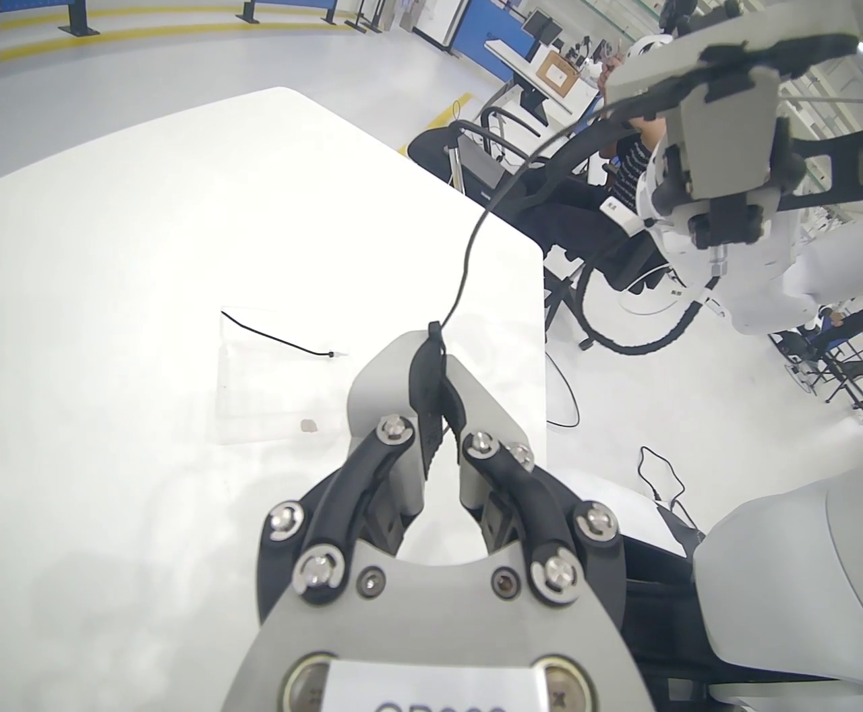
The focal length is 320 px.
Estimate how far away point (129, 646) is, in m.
0.146
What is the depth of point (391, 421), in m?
0.092
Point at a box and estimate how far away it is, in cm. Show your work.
Pixel: (555, 70)
Edges: (543, 61), (573, 86)
Apparent span = √((573 − 543)² + (86 − 61)²) = 39 px
Actual span ≈ 24.7 cm
Distance = focal length × actual span ÷ apparent span = 320 × 24.7 ÷ 39 = 202.7 cm
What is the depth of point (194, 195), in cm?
33.1
